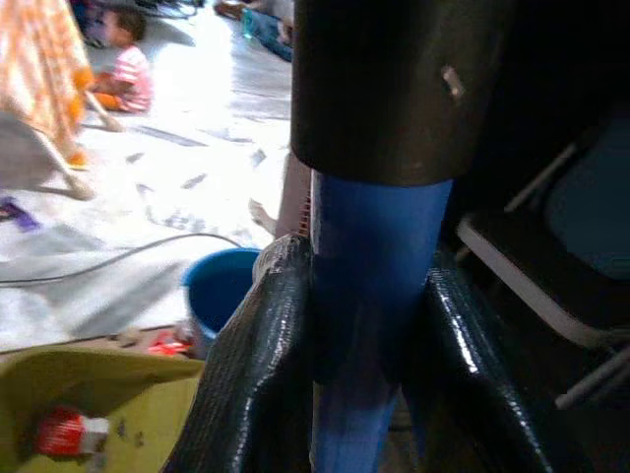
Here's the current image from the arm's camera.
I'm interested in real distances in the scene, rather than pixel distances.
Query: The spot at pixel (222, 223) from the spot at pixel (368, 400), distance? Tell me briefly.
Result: About 1.312 m, straight-line.
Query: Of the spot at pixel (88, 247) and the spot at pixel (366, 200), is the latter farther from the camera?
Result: Nope.
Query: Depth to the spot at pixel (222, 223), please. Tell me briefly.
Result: It's roughly 1.355 m from the lens.
